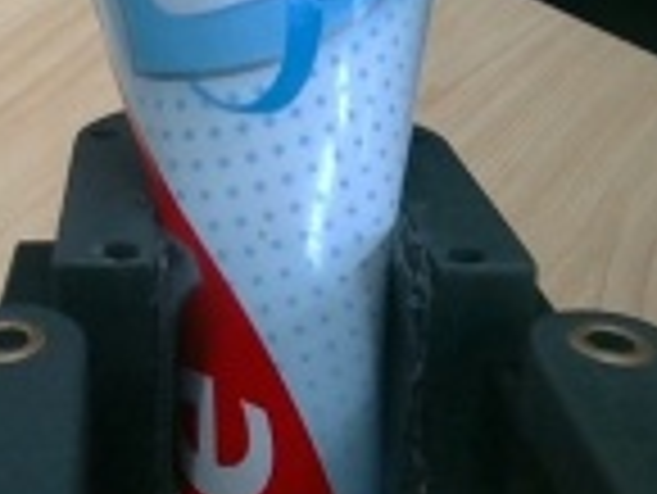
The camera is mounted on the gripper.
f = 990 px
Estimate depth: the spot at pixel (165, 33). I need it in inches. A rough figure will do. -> 3in
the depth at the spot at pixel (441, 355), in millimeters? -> 80mm
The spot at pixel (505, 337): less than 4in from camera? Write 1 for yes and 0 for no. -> 1
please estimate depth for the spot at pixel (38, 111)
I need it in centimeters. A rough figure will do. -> 37cm
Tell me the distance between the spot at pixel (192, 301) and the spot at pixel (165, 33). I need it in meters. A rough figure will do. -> 0.02m
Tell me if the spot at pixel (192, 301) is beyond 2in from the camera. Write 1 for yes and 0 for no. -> 1
